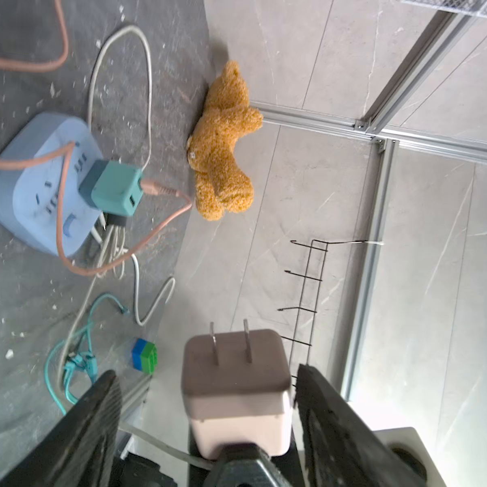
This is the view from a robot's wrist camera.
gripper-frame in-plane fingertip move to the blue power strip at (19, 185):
left: 13.1cm / up: 3.1cm
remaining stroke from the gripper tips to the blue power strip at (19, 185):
11.9cm
